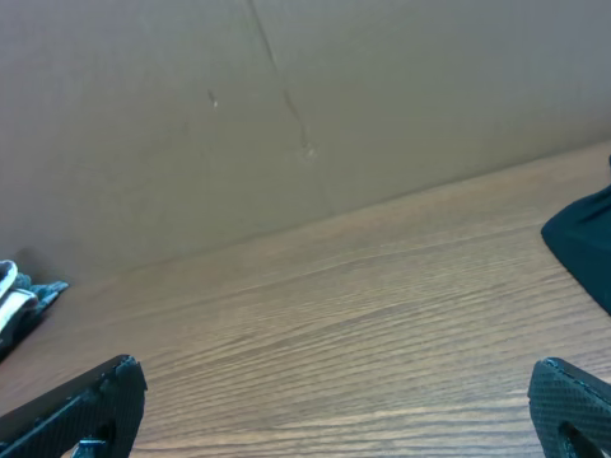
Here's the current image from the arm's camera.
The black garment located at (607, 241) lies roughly 36 cm from the fingertips.
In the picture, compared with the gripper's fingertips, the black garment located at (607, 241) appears higher.
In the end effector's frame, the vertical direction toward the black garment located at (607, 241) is down.
